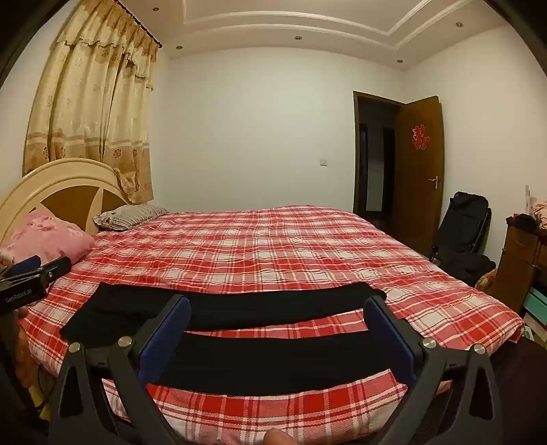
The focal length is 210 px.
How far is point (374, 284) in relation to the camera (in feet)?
1.862

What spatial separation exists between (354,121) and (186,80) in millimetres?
2265

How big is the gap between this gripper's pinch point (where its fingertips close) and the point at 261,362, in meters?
0.276

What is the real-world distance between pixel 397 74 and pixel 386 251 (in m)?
3.083

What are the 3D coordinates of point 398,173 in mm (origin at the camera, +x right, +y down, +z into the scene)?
(1833, -923, 2653)

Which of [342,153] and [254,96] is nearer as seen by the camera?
[254,96]

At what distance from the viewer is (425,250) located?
2195mm

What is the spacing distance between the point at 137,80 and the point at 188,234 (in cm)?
176.2

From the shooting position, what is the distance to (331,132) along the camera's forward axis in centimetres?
235.9

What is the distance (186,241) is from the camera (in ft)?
3.134

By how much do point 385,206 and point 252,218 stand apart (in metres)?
3.685

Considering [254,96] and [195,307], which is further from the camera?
[254,96]

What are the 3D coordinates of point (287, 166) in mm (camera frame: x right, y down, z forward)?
(133, -833, 2452)

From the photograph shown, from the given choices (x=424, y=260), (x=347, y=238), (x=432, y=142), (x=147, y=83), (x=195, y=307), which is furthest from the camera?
(x=432, y=142)

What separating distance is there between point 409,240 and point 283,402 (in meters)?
2.971

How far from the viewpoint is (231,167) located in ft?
7.843

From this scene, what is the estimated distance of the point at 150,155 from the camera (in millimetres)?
2218

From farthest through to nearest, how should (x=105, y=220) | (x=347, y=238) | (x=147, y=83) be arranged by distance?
(x=147, y=83) → (x=105, y=220) → (x=347, y=238)

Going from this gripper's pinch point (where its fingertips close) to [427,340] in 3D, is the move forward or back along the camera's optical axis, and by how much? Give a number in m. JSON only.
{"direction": "back", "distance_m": 0.064}

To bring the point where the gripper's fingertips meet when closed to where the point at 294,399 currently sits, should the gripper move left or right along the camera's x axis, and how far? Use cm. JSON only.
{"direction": "right", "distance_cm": 2.7}

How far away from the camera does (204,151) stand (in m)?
2.303

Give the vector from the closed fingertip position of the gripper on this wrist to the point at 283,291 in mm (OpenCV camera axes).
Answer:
(21, 118, 434)

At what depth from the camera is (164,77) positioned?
191.2 cm

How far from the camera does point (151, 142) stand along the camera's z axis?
2.170 meters

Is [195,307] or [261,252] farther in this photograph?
[261,252]

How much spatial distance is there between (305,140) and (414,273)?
2.195m

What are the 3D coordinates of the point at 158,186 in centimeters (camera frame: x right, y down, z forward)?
(-151.8, -63.9, 235.4)
